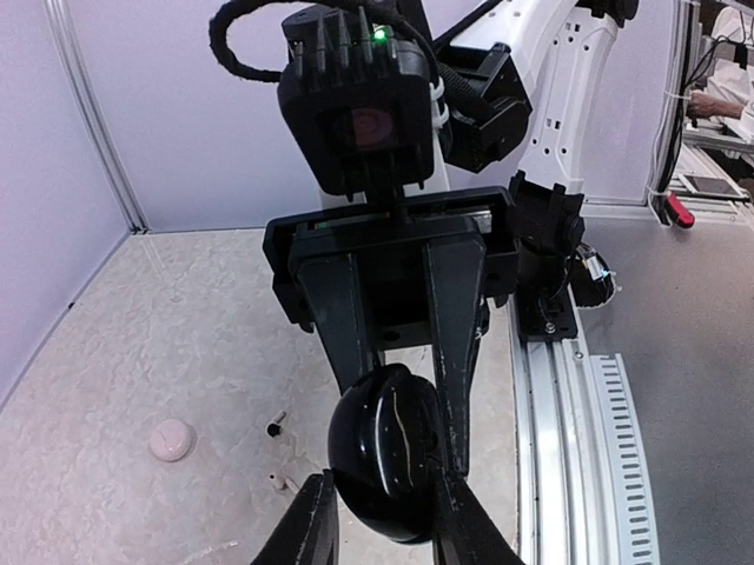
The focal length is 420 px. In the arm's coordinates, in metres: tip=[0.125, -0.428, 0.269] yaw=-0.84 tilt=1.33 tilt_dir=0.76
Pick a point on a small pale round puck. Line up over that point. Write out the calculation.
Small pale round puck: at (171, 440)
Spot straight below the gripper: (383, 489)
Gap right in the picture ≈ -0.247 m
Gap up in the picture ≈ 0.144 m
Picture right, in the arm's axes = (cos(yaw), sin(yaw)) = (cos(-0.84), sin(-0.84)) = (0.667, -0.745)
Picture up, in the arm's axes = (-sin(yaw), cos(yaw)) = (0.745, 0.667)
Move = gap right · picture right + gap up · picture up = -0.247 · (0.667, -0.745) + 0.144 · (0.745, 0.667) = (-0.057, 0.280) m
Target = tip + move = (0.125, -0.428) + (-0.057, 0.280) = (0.068, -0.148) m
Length of the move = √((-0.057)² + 0.280²) = 0.286 m
Lined up already (within 0.02 m)? 0.286 ≥ 0.02, so no
